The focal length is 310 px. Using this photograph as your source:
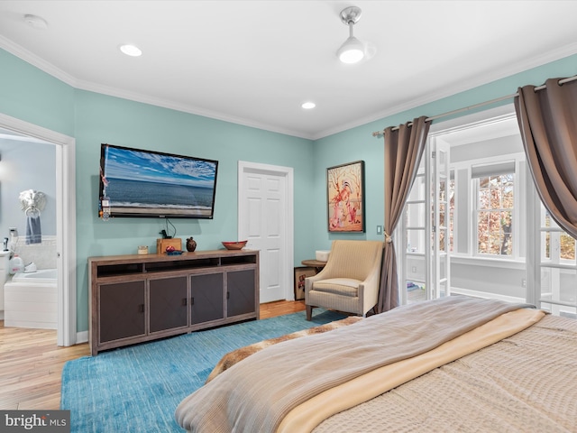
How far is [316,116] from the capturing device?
4328 millimetres

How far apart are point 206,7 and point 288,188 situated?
3.02m

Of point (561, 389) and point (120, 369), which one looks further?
point (120, 369)

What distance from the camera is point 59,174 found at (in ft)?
10.1

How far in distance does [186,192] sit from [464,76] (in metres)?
3.24

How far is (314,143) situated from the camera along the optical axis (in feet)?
17.2

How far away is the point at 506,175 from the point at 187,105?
491 centimetres

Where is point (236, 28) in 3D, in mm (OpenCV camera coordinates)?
(-388, -1407, 2355)

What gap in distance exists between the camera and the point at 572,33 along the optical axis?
2.43m

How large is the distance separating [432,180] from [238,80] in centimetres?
242

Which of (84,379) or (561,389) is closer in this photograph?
(561,389)

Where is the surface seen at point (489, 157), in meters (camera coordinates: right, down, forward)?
(3.25, -0.95, 5.08)

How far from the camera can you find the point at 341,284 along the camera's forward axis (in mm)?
3641

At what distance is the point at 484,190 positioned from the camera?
17.3 ft

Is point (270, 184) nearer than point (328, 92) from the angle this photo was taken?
No

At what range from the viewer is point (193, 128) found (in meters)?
3.96

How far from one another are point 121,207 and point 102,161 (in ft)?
1.64

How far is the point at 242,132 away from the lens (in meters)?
4.41

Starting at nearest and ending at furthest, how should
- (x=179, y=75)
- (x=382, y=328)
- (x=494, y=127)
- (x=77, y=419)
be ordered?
1. (x=382, y=328)
2. (x=77, y=419)
3. (x=179, y=75)
4. (x=494, y=127)

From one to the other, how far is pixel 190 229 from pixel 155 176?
2.55 ft

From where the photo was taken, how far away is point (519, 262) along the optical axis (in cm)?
468

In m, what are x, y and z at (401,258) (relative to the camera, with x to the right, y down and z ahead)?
(1.40, 0.52, 3.89)

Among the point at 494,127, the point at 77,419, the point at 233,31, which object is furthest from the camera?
the point at 494,127
